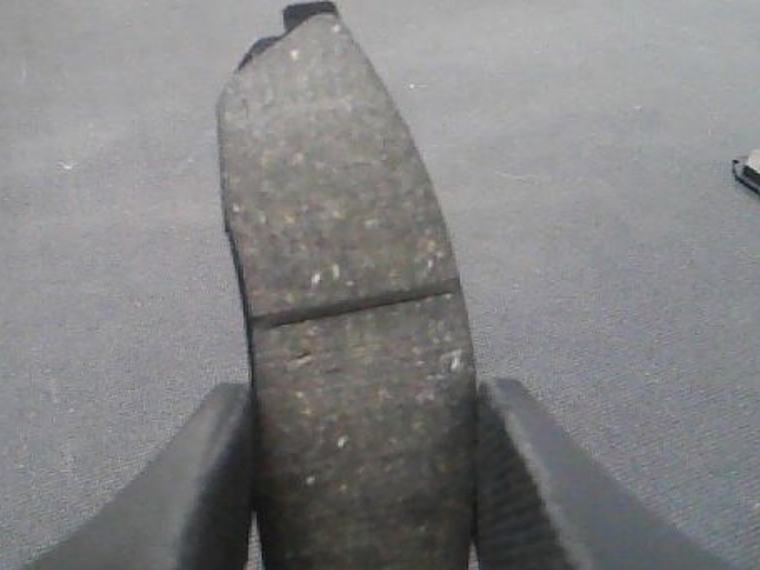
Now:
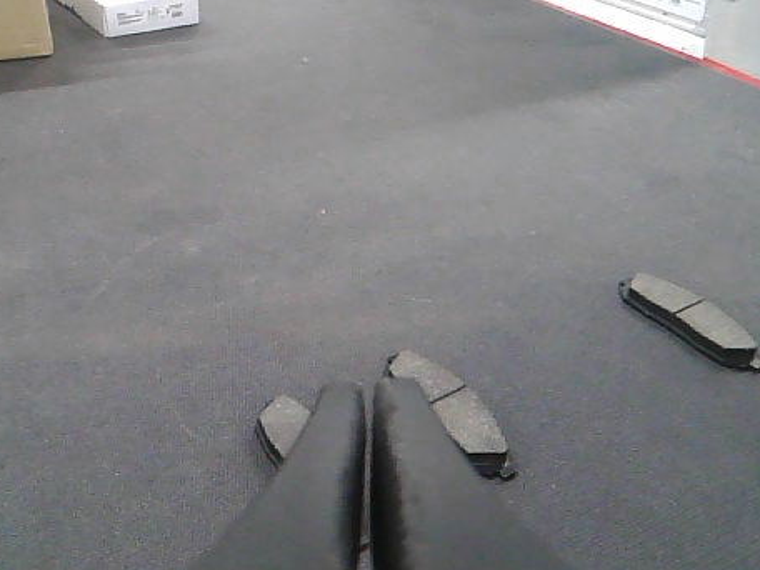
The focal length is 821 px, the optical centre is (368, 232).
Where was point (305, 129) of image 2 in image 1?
[393, 0]
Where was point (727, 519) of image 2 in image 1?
out of view
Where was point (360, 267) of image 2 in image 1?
[450, 142]
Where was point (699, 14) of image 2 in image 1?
out of view
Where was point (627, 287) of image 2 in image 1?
[742, 165]
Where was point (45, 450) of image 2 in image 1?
[139, 314]
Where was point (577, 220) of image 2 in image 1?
[687, 95]
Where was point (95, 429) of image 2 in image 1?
[186, 295]
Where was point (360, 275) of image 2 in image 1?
[450, 151]
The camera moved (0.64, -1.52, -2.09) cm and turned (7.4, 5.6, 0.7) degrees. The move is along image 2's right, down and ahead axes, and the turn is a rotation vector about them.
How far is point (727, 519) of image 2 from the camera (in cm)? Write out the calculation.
Match in image 1: out of view, so can't triangulate
Estimated depth: about 43.8 cm
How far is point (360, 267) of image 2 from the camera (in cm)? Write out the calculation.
Match in image 1: (450, 142)
Lens distortion: small
Corrected for the turn = (450, 142) rotated by (-7.4, -5.6, -0.7) degrees = (369, 248)
Disparity in y = 248 - 267 = -19 px
Pixels from centre = 248 - 232 = 16 px
Depth = (focal length * move down - pixels from centre * move ahead) / disparity = (821 * (-1.52) - 16 * (-2.09)) / (-19) = (-1247.92 - (-33.44)) / (-19) = -1214.48 / (-19) = 63.9 cm
